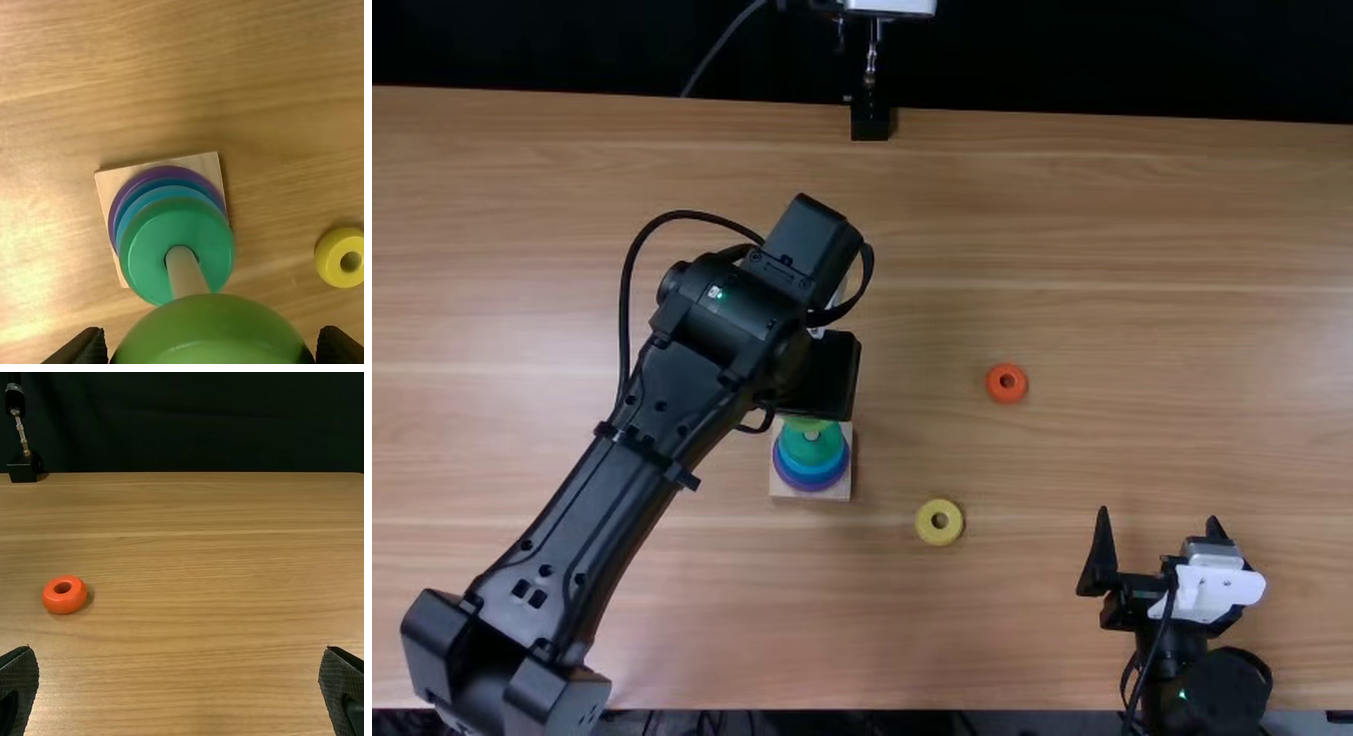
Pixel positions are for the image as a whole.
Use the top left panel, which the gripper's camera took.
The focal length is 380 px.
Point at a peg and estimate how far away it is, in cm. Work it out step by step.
Pixel: (184, 274)
Opposite edges: (168, 275), (199, 268)
Size in the image = sqrt((199 - 168)**2 + (275 - 268)**2) = 32 px
Actual size ~ 1.4 cm
Distance from the camera = focal length * actual size / size in the image = 380 * 1.4 / 32 = 16.6 cm
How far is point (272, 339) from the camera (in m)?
0.08
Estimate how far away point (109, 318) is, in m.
0.29
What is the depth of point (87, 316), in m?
0.29
